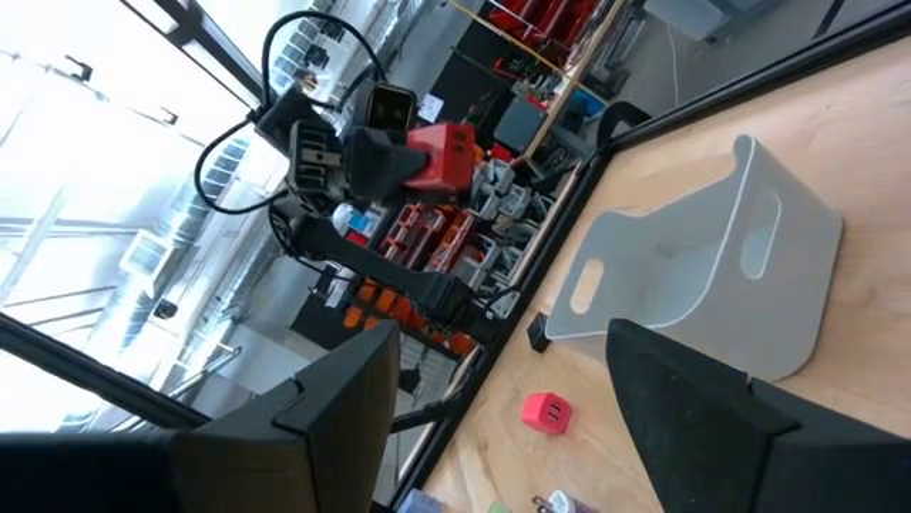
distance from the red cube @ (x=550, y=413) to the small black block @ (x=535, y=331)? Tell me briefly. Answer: Looks like 18.1 centimeters.
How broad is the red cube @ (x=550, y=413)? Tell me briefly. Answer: 4.7 centimeters or so.
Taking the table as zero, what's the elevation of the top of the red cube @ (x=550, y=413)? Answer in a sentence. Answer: Its top is 3.3 centimeters up.
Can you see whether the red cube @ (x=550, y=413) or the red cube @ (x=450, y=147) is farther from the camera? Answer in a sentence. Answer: That's the red cube @ (x=550, y=413).
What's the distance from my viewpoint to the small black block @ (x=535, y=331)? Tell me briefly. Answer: Maybe 62.7 centimeters.
